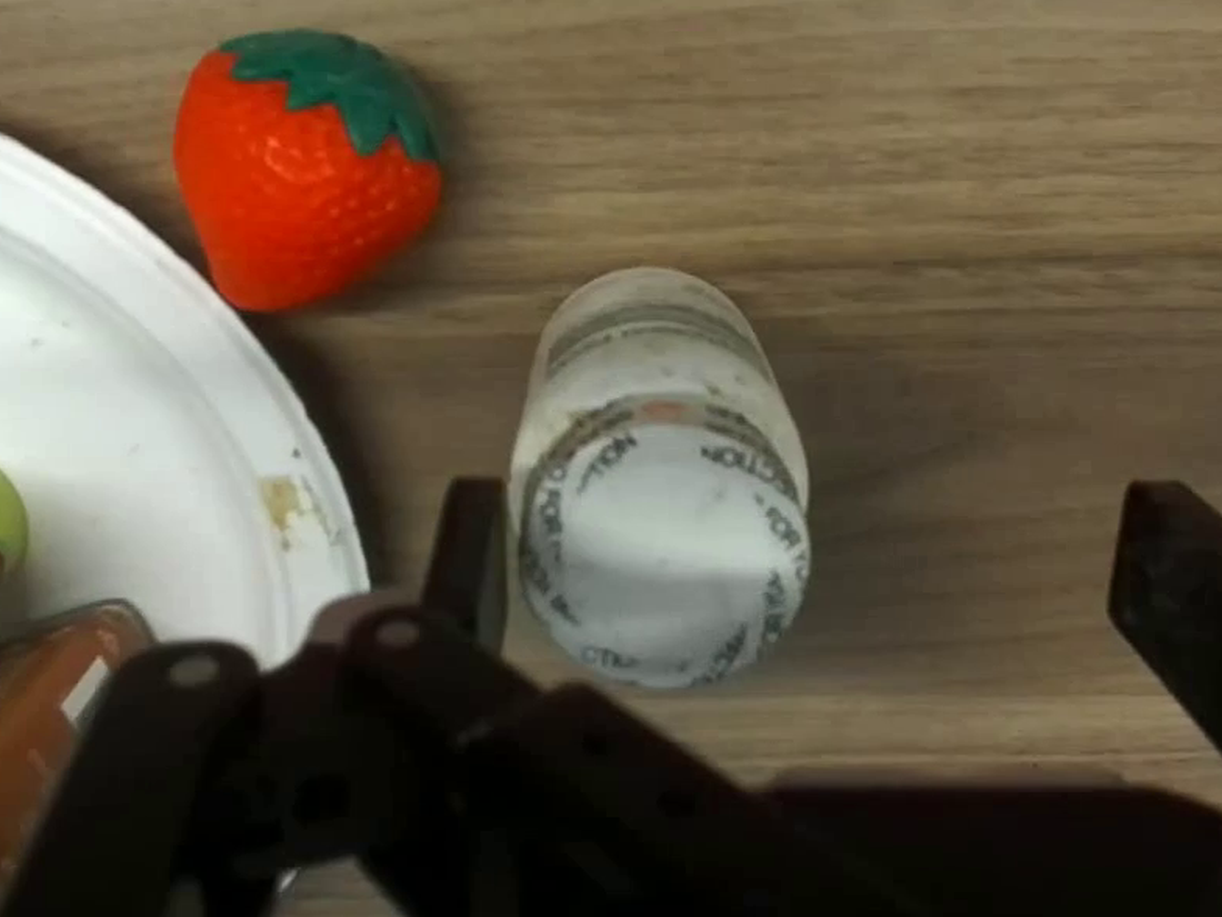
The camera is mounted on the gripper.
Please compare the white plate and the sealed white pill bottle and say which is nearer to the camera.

The sealed white pill bottle

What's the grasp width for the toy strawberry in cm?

4.4cm

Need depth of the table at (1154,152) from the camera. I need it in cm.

22.1cm

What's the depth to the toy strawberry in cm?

18.0cm

